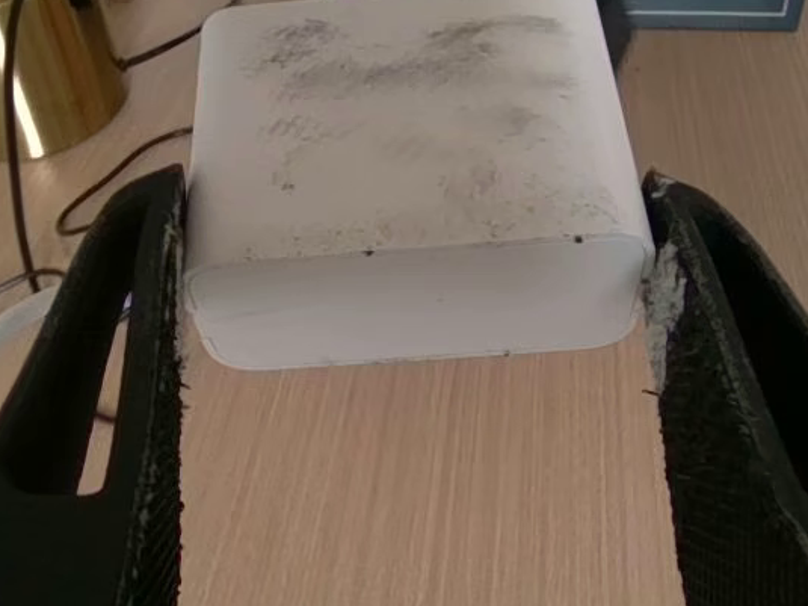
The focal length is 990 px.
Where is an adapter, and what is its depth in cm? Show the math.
Pixel: (413, 186)
Opposite edges: (191, 188), (633, 158)
Size in pixels = sqrt((633 - 191)^2 + (188 - 158)^2) = 443 px
Physical size ≈ 5.6 cm
Depth = focal length * physical size / size in pixels = 990 * 5.6 / 443 = 12.5 cm
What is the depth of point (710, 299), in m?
0.10
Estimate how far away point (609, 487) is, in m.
0.39
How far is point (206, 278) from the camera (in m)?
0.12
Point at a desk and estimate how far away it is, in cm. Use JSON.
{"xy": [420, 534], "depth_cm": 39.1}
